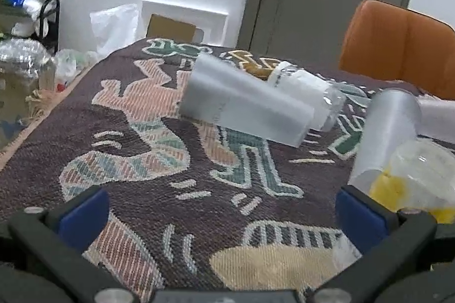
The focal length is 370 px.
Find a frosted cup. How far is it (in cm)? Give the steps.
Position in the image: (223, 94)
Opposite edges: (188, 82), (308, 125)
Size in pixels = sqrt((308 - 188)**2 + (125 - 82)**2) = 127 px
True size ~ 14.7 cm
Distance from the camera = focal length * true size / size in pixels = 370 * 14.7 / 127 = 42.8 cm
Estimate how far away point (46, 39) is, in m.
1.808
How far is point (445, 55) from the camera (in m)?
0.980
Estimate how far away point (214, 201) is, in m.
0.332
